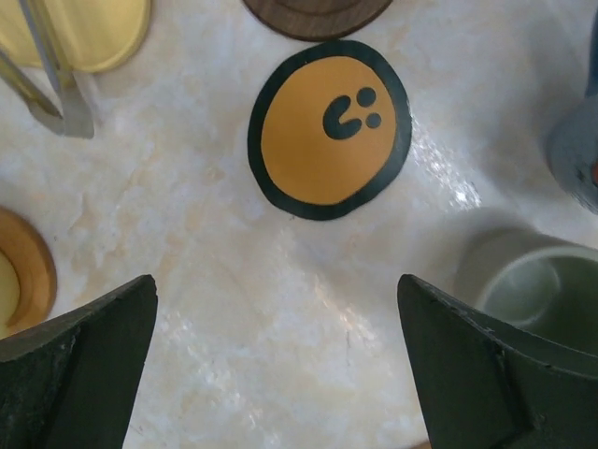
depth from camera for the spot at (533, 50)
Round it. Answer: Approximately 0.19 m.
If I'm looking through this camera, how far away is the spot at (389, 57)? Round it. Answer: Somewhere near 0.20 m.
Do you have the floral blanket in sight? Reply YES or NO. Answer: NO
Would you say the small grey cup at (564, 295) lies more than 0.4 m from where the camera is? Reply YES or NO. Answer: NO
